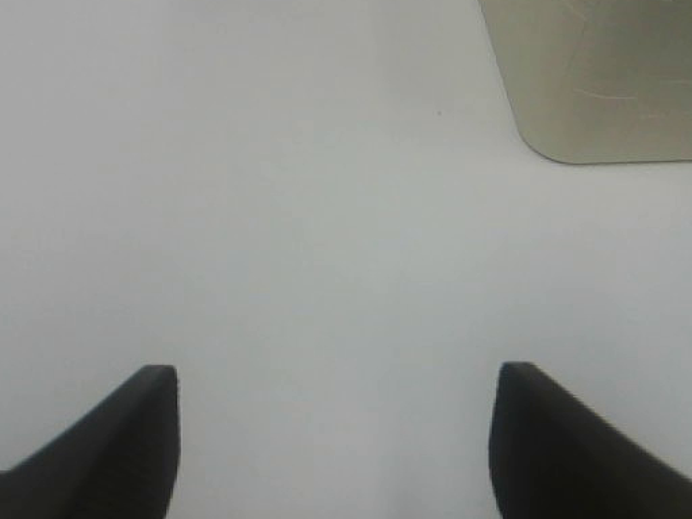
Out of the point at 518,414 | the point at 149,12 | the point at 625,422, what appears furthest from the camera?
the point at 149,12

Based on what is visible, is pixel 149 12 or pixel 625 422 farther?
pixel 149 12

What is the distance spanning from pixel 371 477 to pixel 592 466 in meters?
0.253

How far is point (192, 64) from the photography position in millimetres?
461

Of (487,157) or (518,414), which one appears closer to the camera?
(518,414)

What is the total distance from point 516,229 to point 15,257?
0.942 feet

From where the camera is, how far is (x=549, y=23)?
370 millimetres

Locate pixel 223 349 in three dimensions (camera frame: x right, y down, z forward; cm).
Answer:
(-6.4, 4.7, 35.5)

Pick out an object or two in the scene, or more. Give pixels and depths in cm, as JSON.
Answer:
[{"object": "beige box", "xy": [633, 50], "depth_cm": 34.5}]

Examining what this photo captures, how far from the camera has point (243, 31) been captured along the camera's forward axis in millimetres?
480

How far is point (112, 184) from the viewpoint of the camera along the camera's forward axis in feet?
1.329

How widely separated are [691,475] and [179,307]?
26.9 centimetres

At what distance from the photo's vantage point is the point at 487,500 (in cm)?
32.2

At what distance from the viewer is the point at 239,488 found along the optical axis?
1.051 feet

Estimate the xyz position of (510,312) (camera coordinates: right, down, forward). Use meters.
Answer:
(0.090, 0.029, 0.374)

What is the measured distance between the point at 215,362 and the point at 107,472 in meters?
0.270

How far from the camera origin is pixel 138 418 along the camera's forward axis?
96 millimetres

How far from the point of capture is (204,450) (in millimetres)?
328
